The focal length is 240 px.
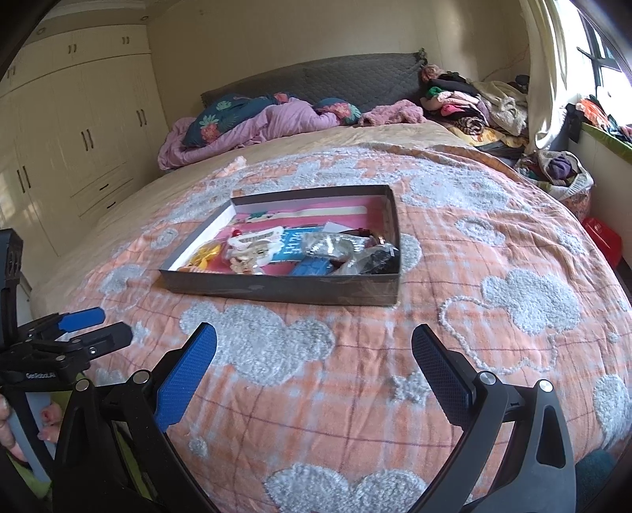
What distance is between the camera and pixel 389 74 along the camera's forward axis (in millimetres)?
1495

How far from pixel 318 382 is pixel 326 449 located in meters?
0.059

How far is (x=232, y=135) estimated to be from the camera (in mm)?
1410

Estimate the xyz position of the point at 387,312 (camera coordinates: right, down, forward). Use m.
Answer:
(0.071, 0.052, 0.225)

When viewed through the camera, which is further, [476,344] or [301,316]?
[301,316]

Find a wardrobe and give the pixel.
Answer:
(79, 138)

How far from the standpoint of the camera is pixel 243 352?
217mm

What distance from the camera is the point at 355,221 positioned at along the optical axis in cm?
36.6

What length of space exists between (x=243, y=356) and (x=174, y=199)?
0.712m

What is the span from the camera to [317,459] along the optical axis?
0.129m

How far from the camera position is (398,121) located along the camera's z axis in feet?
4.098

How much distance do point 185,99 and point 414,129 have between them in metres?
2.480

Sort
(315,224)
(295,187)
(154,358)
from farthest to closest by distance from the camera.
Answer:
1. (295,187)
2. (315,224)
3. (154,358)

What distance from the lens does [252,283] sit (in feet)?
0.810

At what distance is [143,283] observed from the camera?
0.326 meters

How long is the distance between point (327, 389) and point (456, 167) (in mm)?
609

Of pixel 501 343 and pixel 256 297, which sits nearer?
pixel 501 343

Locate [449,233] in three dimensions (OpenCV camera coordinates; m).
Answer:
(0.183, -0.036, 0.291)
